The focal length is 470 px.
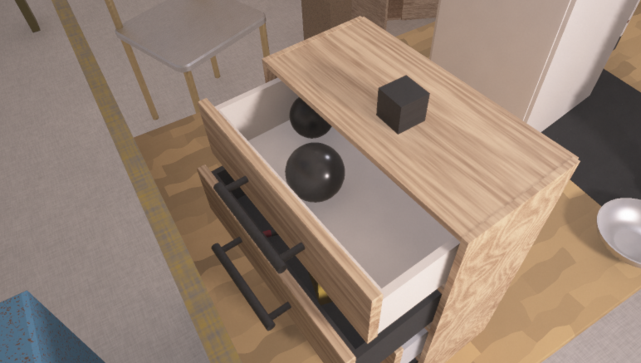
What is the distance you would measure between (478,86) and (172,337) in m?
1.162

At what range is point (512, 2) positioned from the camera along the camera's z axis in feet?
2.662

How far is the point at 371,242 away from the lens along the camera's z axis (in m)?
0.502

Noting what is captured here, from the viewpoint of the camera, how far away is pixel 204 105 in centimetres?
52.9

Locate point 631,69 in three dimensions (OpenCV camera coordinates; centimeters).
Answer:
(75.9, -27.4, 114.6)

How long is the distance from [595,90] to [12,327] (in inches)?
46.97

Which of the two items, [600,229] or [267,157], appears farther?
[600,229]

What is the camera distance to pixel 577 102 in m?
1.060

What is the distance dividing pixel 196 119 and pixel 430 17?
1.923 meters

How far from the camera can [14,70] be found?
2.425 metres

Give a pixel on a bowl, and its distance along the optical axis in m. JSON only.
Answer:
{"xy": [638, 233], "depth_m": 0.837}

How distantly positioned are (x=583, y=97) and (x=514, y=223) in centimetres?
78.5

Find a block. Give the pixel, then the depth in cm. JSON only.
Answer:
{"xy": [402, 104], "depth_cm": 45.0}

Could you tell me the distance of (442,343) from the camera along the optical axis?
599 mm

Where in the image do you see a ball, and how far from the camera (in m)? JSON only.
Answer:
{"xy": [307, 120], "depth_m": 0.566}

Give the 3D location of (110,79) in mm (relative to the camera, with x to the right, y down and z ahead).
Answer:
(-1045, -507, 2348)

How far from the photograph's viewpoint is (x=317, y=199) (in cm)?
51.0

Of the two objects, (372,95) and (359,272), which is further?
(372,95)

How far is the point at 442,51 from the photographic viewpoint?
1.000m

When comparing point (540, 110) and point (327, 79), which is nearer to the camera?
point (327, 79)
